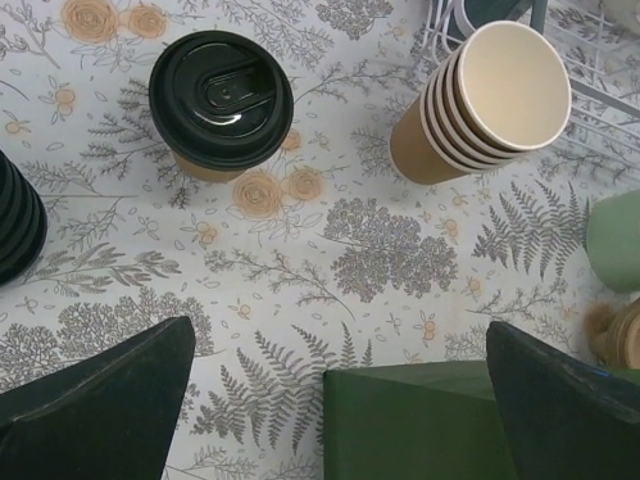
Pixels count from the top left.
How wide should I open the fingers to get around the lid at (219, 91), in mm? 88
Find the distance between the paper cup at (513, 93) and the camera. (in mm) 328
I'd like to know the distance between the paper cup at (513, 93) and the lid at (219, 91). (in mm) 188
